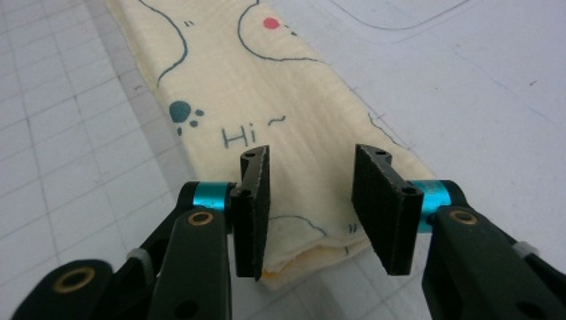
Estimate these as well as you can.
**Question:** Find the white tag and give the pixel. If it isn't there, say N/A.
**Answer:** N/A

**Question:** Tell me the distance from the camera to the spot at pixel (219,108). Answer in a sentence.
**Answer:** The spot at pixel (219,108) lies at roughly 11 centimetres from the camera.

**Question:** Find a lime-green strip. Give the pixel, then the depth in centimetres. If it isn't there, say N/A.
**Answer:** N/A

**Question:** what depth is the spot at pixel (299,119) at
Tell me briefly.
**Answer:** The depth of the spot at pixel (299,119) is 10 centimetres.

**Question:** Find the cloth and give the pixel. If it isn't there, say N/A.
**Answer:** (267,74)

